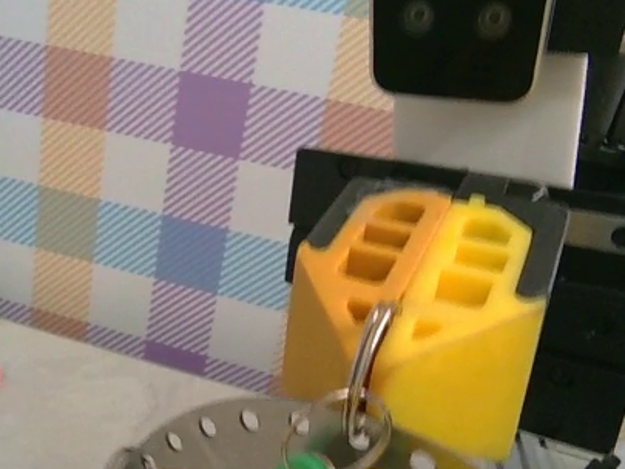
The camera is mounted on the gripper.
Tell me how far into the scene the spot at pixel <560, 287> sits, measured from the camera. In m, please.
It's about 0.16 meters away.
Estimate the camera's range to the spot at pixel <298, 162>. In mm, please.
180 millimeters or so.
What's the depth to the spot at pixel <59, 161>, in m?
Estimated at 0.77 meters.
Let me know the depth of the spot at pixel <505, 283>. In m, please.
Looks like 0.12 meters.
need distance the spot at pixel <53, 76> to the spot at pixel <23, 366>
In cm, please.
Roughly 36 centimeters in a straight line.
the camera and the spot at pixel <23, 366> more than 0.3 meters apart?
Yes.
